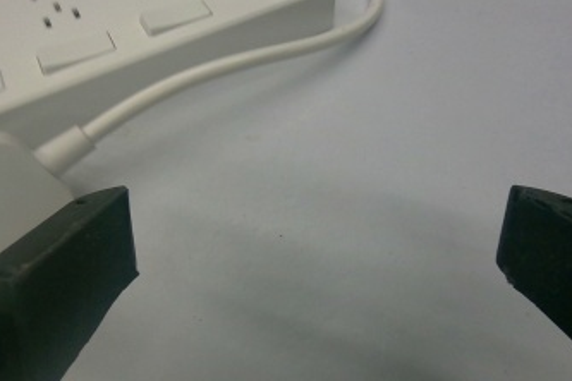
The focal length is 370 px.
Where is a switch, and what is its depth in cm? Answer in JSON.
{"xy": [60, 55], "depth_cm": 15.0}
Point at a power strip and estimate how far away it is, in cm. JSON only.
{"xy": [40, 47], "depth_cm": 15.5}
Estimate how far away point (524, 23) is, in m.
0.198
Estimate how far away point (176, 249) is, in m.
0.133
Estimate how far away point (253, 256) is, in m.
0.132
